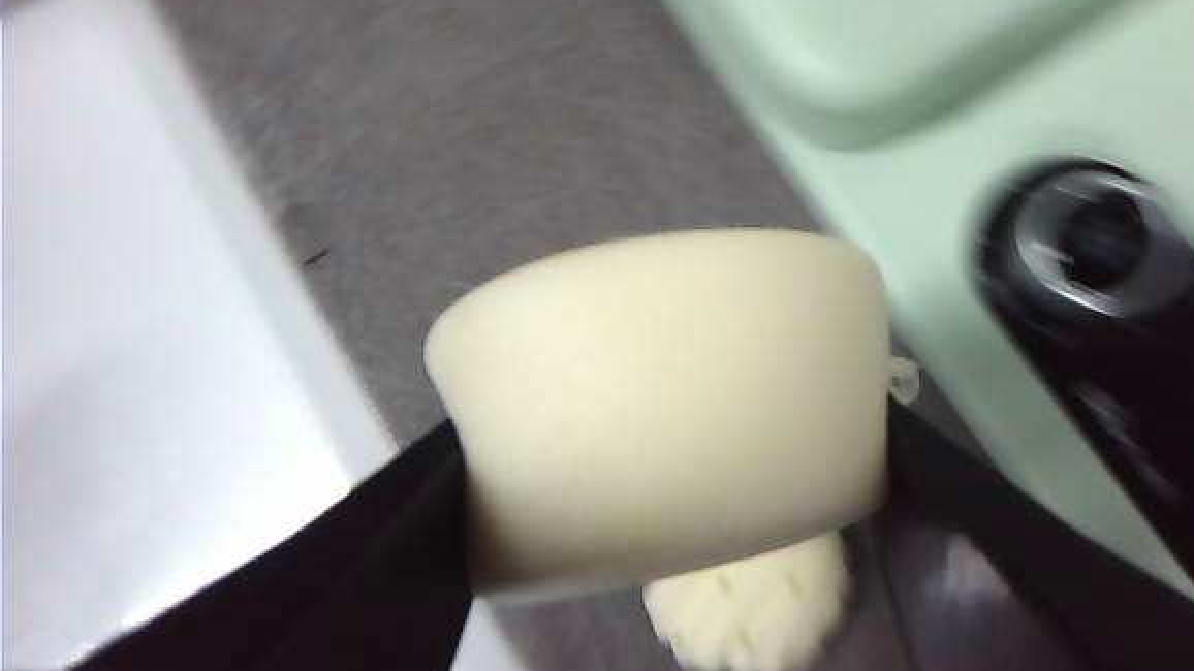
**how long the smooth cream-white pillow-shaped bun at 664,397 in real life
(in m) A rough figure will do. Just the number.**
0.05

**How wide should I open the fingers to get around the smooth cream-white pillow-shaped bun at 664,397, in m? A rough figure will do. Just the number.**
0.03

